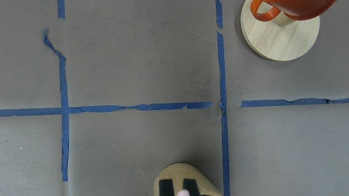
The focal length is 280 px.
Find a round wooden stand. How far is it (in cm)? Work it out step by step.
Pixel: (280, 35)
Edge pixels: (240, 19), (313, 44)
Span in pixels = √((313 − 240)² + (44 − 19)²) = 77 px
Real span ≈ 12.2 cm
Distance = focal length × real span / span in pixels = 280 × 12.2 / 77 = 44.4 cm
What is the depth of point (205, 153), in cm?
42.4
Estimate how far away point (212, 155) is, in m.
0.425
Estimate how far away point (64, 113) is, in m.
0.403
